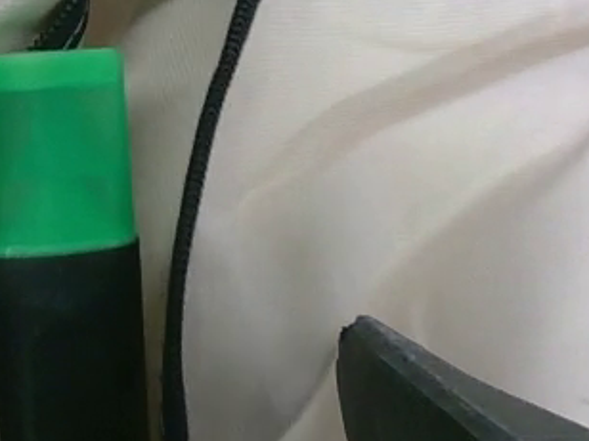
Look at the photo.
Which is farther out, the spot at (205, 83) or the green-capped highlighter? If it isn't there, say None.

The spot at (205, 83).

